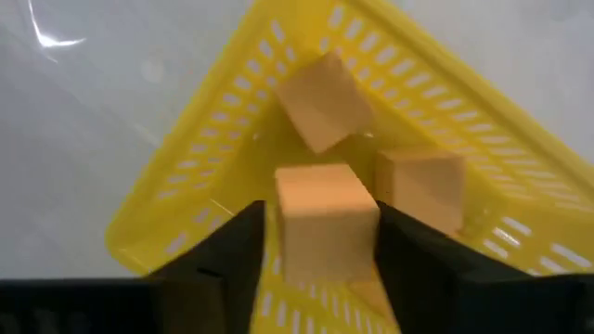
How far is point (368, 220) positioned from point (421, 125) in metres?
0.073

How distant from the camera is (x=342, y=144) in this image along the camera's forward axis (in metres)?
0.149

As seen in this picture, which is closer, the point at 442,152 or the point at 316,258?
the point at 316,258

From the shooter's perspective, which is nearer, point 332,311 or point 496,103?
point 496,103

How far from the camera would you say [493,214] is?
0.151m

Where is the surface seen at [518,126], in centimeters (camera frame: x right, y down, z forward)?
(6.8, -1.2, 9.1)

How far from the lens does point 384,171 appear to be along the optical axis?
0.447ft

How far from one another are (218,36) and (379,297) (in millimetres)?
154

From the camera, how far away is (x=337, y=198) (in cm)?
9.5

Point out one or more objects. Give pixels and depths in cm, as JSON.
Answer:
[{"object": "orange cube", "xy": [326, 218], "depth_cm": 9.0}]

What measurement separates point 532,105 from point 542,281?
140 millimetres

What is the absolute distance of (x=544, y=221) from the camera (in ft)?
0.439

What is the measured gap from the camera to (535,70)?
14.3cm

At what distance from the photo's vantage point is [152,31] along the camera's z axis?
5.74 inches

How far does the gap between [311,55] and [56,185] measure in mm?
148

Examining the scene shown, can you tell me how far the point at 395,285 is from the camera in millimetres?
84

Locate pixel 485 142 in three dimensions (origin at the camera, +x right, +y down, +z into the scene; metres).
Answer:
(0.074, -0.009, 0.116)

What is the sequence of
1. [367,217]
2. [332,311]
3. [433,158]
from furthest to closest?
[332,311]
[433,158]
[367,217]
